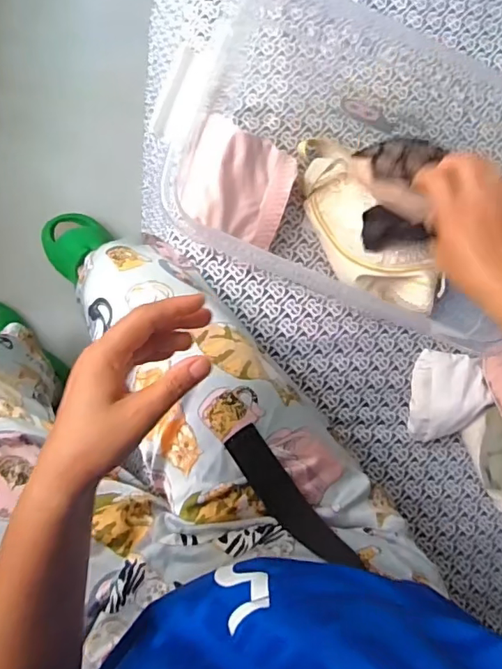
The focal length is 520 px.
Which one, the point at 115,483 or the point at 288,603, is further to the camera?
the point at 115,483

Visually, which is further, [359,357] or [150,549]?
[359,357]

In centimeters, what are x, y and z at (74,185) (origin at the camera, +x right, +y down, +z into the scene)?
(-37.2, -31.4, 107.6)

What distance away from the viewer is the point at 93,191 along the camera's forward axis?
108.5 centimetres

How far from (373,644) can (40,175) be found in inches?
41.48

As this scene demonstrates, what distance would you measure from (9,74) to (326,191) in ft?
2.655

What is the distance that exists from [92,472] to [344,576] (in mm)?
198

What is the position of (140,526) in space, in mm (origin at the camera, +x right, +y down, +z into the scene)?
(-109, 188, 513)

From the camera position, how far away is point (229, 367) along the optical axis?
483 millimetres

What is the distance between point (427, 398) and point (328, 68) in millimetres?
401

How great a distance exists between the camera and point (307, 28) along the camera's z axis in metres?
0.598

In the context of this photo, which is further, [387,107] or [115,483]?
[387,107]

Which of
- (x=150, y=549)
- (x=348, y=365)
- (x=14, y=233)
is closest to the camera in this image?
(x=150, y=549)

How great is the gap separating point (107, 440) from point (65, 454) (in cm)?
2.5

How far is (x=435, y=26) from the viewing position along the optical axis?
62.3 centimetres

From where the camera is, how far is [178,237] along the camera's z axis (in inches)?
22.81

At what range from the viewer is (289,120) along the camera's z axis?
59.8 centimetres

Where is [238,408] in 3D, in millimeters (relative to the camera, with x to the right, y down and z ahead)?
(-12, 67, 474)

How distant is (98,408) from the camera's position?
0.308 meters

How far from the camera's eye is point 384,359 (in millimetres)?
615

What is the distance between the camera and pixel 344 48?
601mm

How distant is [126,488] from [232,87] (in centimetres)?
45.7

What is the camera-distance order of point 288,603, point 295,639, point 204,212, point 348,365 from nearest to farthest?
point 295,639 < point 288,603 < point 204,212 < point 348,365
